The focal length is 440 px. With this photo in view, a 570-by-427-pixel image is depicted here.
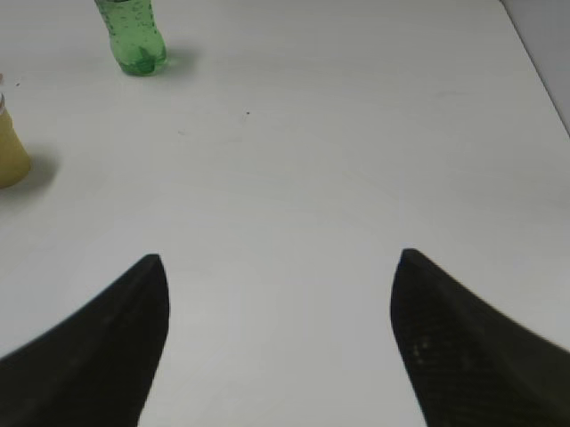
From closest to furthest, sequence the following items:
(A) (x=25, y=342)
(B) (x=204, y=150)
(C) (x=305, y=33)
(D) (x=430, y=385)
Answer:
1. (D) (x=430, y=385)
2. (A) (x=25, y=342)
3. (B) (x=204, y=150)
4. (C) (x=305, y=33)

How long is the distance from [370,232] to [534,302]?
13.4cm

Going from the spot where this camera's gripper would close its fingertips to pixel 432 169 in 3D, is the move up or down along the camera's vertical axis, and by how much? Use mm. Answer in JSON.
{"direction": "up", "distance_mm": 52}

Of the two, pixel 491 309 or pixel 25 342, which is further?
pixel 25 342

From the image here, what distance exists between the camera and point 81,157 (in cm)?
43.3

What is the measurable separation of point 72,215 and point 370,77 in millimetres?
343

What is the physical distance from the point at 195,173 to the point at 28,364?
0.358 metres

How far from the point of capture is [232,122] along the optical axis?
462mm

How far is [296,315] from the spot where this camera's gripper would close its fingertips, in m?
0.224

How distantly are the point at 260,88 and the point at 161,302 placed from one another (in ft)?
1.346

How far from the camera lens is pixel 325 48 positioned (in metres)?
0.537

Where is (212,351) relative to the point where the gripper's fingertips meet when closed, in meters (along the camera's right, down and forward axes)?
(-0.053, 0.087, 0.199)

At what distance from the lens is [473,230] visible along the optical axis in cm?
37.9

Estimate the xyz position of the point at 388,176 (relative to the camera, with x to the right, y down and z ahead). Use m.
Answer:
(0.097, -0.020, 0.415)

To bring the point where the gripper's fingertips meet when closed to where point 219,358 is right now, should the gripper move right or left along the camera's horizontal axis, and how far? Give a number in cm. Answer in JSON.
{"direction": "left", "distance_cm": 4.7}

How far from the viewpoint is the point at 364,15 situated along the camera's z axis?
0.578 metres

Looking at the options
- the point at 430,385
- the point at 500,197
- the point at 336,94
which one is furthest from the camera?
the point at 336,94

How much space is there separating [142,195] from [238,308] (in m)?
0.146

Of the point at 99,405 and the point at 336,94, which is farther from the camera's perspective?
the point at 336,94

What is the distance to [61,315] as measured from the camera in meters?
0.336

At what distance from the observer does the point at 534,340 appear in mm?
79

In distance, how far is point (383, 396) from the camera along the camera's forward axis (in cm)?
30.1

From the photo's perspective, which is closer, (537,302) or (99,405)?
(99,405)

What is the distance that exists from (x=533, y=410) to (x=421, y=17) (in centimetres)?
59.3

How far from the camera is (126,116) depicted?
0.468m

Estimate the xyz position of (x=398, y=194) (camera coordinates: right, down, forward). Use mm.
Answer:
(103, -3, 402)

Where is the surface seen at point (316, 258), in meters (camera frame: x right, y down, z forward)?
(0.025, 0.051, 0.364)
